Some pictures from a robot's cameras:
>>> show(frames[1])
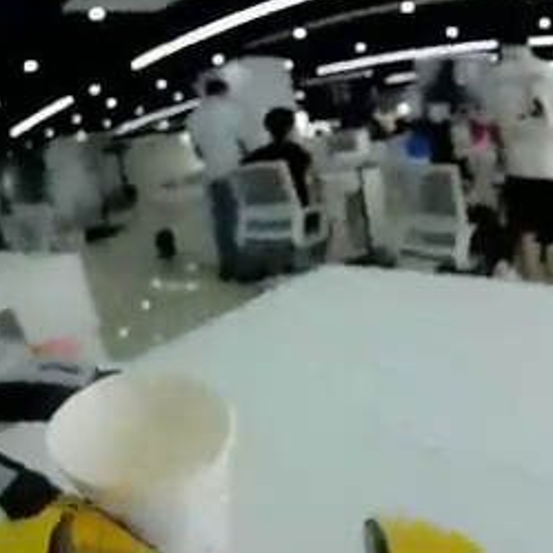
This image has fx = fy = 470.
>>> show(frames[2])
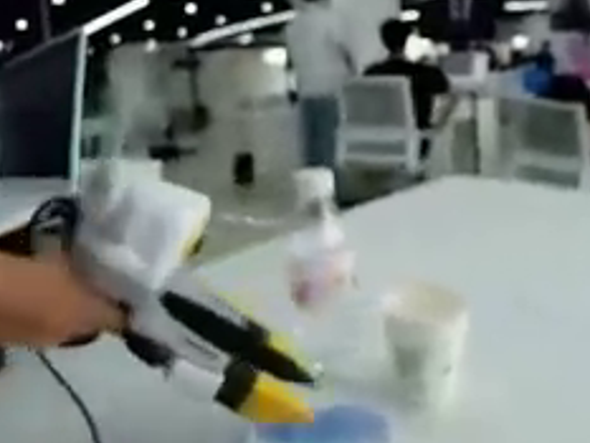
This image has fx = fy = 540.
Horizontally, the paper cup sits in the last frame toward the right.
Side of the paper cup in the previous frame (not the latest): left.
